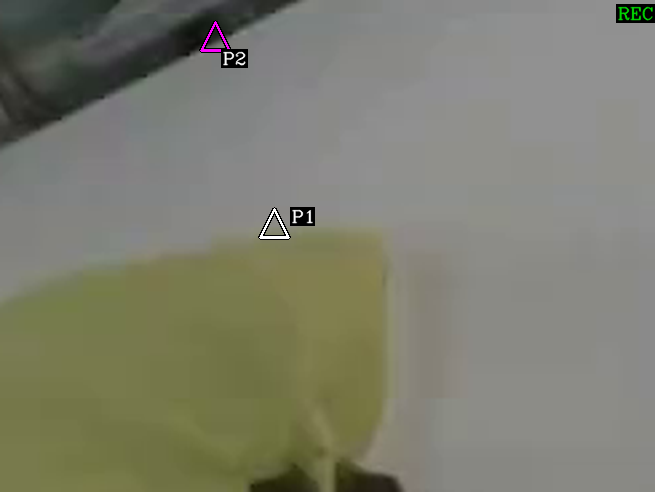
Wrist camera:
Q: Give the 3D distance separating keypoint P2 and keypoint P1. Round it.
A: 118 cm
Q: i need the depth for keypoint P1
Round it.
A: 36 cm
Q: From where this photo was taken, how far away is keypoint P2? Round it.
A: 148 cm
